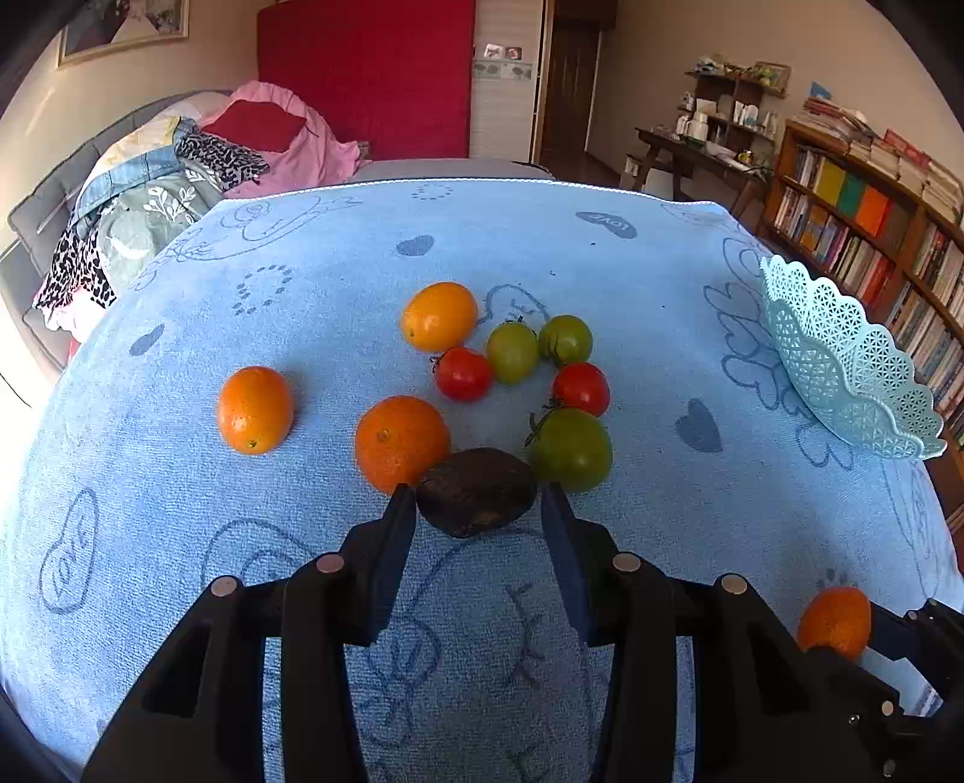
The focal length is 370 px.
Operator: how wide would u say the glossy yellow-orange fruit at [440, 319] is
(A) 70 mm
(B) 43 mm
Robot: B
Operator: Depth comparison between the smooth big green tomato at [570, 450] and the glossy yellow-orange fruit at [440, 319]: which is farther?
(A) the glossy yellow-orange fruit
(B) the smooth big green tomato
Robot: A
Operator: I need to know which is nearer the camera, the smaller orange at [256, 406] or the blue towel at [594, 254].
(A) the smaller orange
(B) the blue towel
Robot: A
